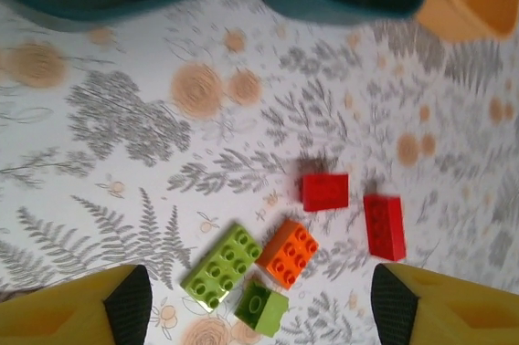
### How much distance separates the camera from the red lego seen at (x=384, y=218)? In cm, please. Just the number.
35.0

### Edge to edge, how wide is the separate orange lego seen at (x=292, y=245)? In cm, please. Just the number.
3.5

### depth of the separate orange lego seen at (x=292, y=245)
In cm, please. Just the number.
29.4

